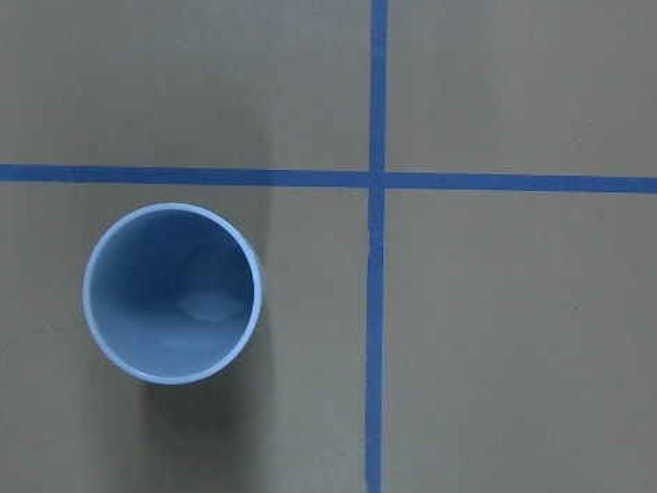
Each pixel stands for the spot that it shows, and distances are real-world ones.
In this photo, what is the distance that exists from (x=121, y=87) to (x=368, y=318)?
20.6 cm

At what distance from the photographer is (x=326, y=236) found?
15.69 inches

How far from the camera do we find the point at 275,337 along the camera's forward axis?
15.75 inches

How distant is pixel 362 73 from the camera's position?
39.6cm

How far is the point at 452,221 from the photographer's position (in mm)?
398

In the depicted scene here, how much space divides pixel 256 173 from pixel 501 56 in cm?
16.9

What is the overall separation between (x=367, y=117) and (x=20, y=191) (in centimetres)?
21.4

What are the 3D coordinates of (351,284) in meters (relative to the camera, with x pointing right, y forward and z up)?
(0.014, 0.399, -0.023)

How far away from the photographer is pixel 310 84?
0.396m

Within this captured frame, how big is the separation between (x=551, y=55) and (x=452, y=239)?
0.430ft

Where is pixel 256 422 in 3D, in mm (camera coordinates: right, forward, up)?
(-44, 401, -106)

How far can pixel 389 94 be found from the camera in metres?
0.396

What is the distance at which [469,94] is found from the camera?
39.6cm

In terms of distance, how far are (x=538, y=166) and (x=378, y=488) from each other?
221 mm

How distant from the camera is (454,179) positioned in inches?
15.65

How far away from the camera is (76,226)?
398 millimetres

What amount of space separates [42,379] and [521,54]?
35.4 cm

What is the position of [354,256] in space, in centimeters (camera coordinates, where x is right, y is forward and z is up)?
(1.6, 39.9, -0.6)
